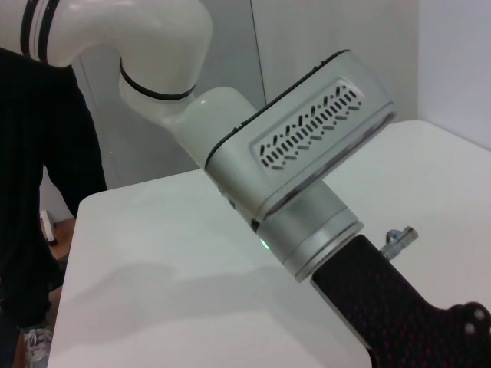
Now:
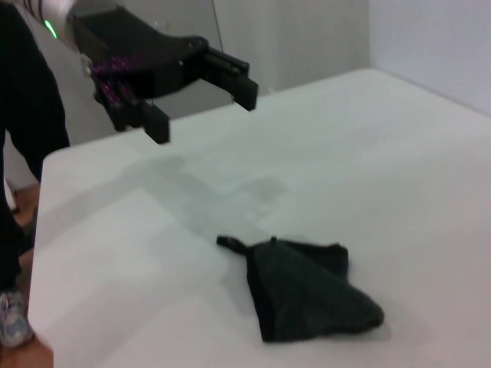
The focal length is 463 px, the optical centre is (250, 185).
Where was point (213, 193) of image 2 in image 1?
[248, 249]
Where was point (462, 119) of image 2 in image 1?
out of view
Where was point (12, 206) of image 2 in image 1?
[50, 238]
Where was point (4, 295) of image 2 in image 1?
[33, 331]
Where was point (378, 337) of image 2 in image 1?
out of view
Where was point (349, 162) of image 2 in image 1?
[396, 223]
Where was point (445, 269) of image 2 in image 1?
out of view
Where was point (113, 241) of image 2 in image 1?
[140, 297]
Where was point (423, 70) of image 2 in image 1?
[476, 125]
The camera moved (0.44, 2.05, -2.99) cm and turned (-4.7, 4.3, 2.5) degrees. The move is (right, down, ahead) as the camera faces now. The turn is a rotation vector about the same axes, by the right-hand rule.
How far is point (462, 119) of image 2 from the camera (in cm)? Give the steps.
In image 1: out of view, so can't triangulate
Estimated depth ≈ 62.6 cm
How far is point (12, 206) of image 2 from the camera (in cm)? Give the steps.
In image 1: (50, 238)
Lens distortion: small
With the camera's turn undone = (50, 238) rotated by (4.7, -4.3, -2.5) degrees = (11, 211)
Disparity in y = 211 - 206 = 5 px, too small to triangulate
Estimated depth ≈ 210.4 cm
